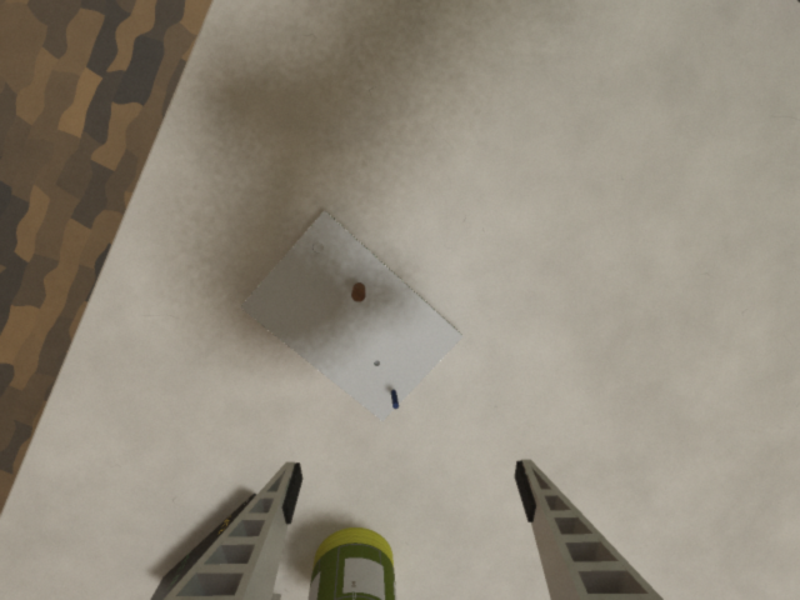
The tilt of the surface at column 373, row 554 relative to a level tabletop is 90°.
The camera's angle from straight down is 12°.
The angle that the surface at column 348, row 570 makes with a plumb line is 0°.
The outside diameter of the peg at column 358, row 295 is 0.9 centimeters.
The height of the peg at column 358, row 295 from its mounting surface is 2.1 centimeters.
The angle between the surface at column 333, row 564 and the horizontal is 90°.
